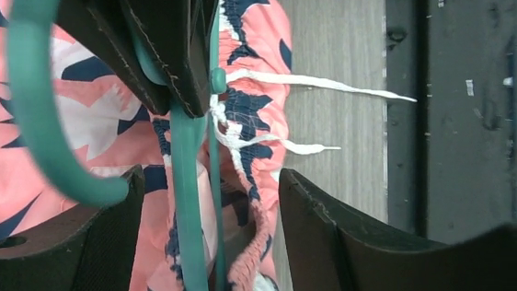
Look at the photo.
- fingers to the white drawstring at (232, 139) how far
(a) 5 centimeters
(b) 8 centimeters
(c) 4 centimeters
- b
